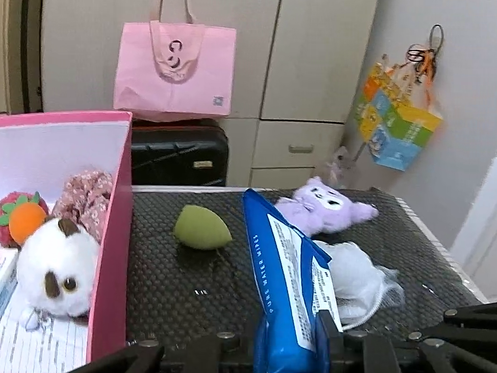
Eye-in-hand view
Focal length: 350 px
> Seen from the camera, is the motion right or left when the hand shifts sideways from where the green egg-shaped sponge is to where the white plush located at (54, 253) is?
left
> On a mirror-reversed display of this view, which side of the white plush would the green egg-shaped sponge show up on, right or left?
left
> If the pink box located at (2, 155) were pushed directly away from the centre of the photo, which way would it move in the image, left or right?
left
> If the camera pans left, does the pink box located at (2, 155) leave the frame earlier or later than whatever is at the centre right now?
later
